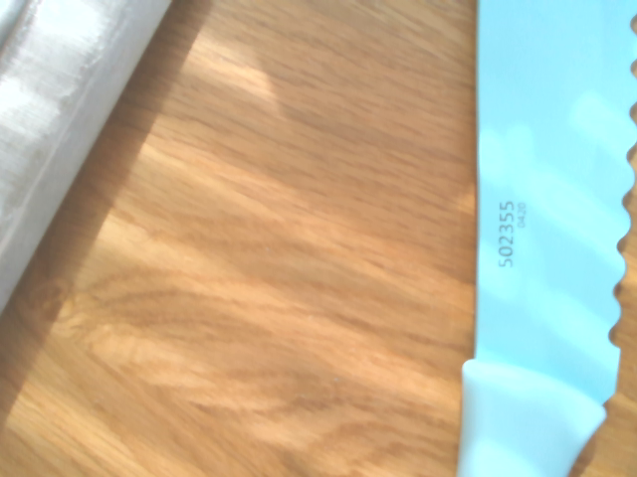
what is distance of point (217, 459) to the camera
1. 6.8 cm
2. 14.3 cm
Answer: 2.
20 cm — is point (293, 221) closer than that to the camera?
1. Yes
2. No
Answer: 1.
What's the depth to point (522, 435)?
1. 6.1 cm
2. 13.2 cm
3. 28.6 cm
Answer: 2.
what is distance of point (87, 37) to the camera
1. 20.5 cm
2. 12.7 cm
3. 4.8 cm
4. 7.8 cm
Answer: 2.
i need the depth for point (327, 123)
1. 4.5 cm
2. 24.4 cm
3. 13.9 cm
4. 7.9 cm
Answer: 3.
